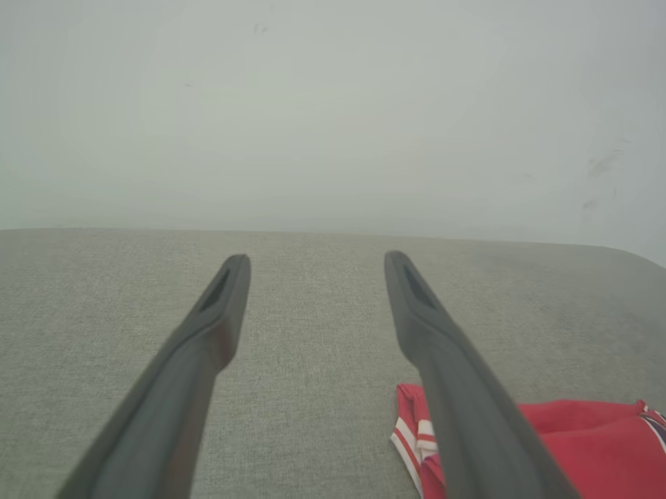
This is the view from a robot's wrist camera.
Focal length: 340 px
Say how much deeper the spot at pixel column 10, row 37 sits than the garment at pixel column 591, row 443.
24.0 centimetres

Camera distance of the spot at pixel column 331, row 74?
54.2 centimetres

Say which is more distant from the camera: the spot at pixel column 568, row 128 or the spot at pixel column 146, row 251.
the spot at pixel column 568, row 128

